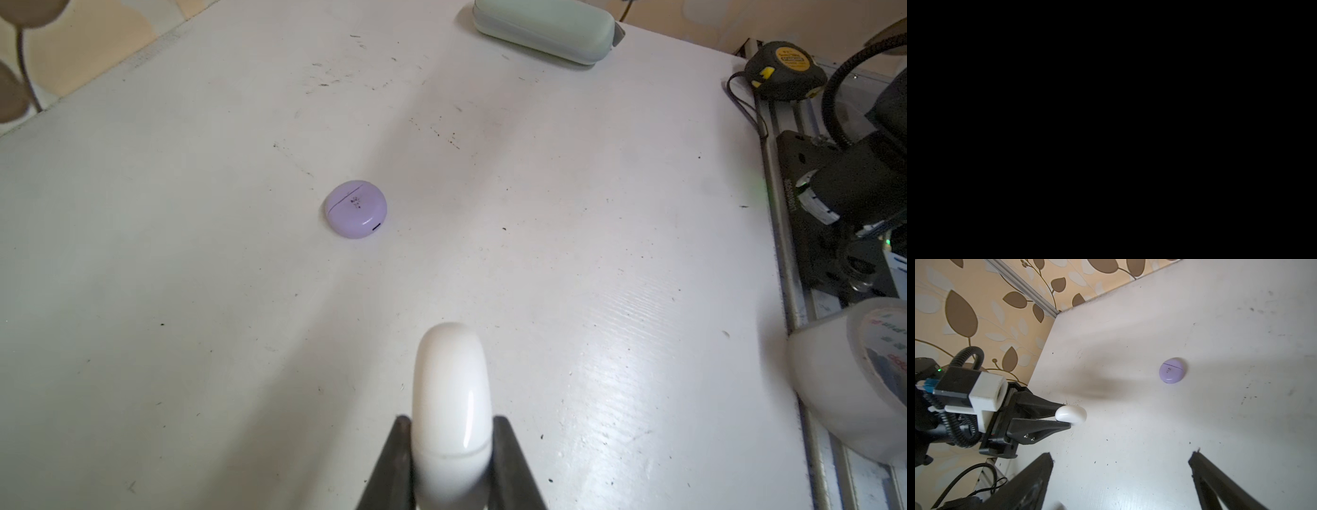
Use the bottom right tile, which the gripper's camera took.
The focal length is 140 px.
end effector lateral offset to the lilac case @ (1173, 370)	10.7 centimeters right
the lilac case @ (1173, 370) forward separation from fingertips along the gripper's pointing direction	19.7 centimeters
